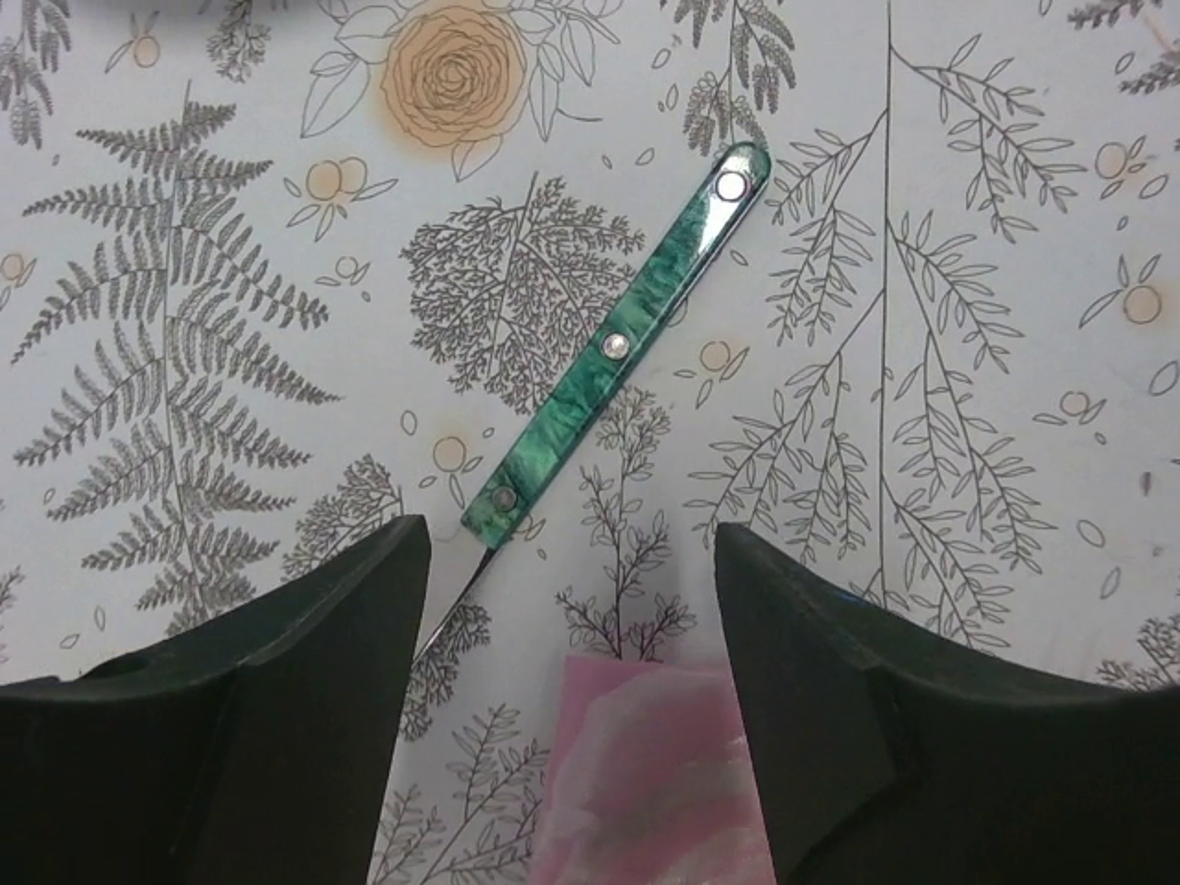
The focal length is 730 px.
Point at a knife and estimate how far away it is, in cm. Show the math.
Pixel: (731, 188)
Edges: (557, 383), (600, 414)
Size in the image = sqrt((600 - 557)^2 + (414 - 383)^2) = 53 px
Real size ≈ 1.3 cm
Depth = focal length * real size / size in the image = 730 * 1.3 / 53 = 17.9 cm
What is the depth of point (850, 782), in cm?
7.6
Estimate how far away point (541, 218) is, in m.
0.185
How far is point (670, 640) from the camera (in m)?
0.181
